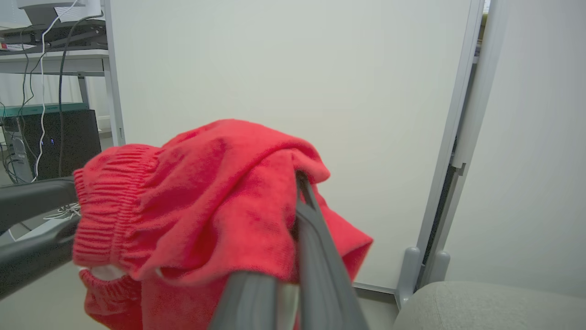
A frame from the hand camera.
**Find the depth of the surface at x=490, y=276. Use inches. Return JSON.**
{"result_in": 24.4}

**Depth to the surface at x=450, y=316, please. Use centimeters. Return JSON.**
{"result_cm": 32.5}

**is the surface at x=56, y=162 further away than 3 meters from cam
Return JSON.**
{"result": false}

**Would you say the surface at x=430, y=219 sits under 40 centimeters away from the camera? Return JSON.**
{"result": false}

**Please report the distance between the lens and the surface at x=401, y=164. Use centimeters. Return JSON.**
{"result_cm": 58.8}

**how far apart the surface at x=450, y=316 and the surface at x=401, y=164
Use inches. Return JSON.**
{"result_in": 13.9}

